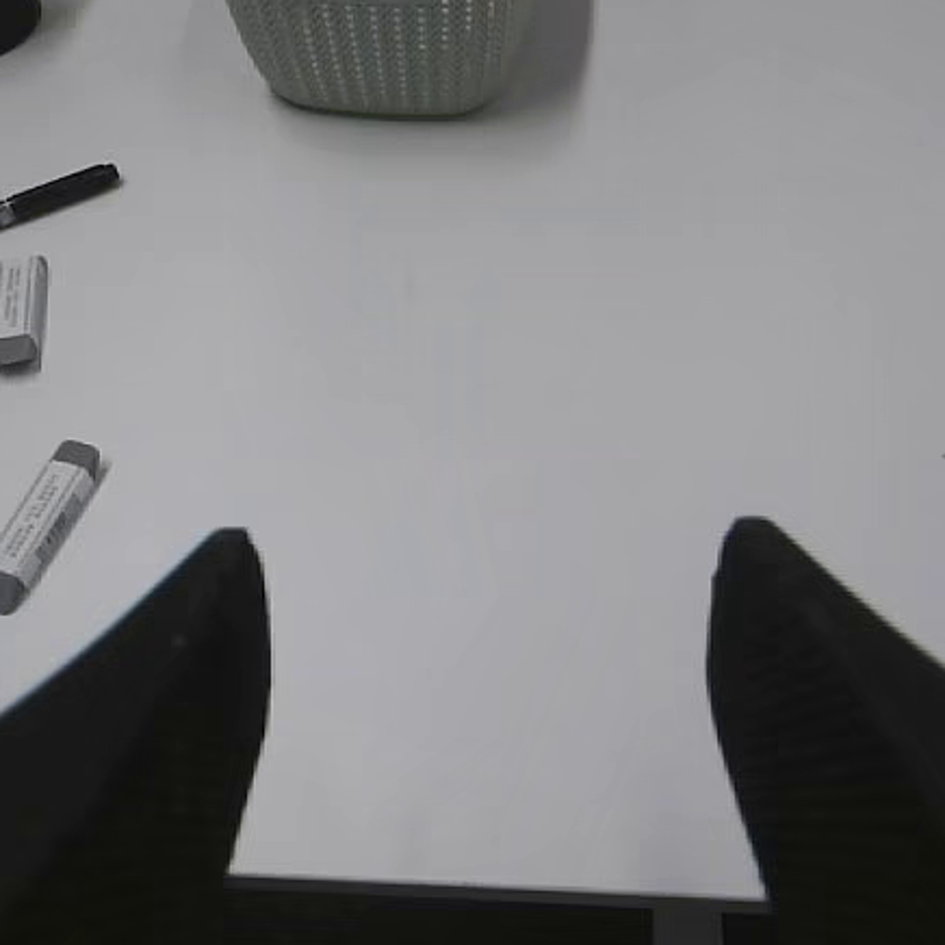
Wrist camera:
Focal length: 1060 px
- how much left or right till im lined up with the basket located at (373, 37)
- Left: 47 mm.
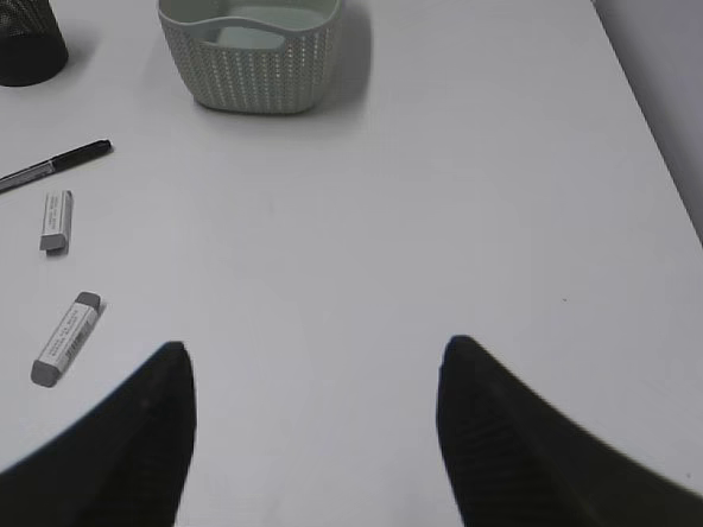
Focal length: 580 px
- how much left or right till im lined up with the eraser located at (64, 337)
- Left: 160 mm.
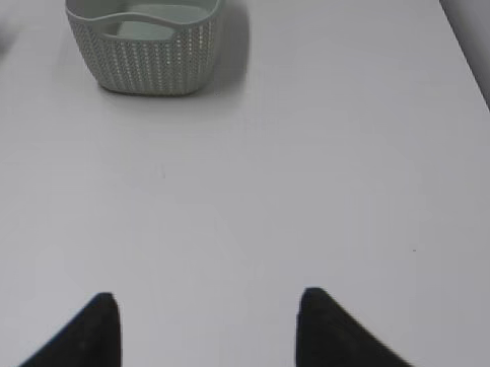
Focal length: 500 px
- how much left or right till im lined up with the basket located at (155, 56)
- Left: 45 mm.
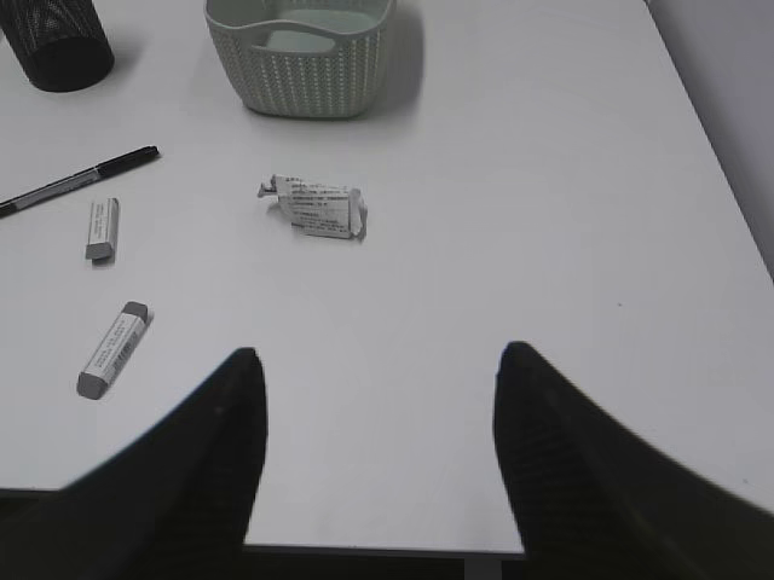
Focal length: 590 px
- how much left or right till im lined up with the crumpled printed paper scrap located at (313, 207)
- Left: 45 mm.
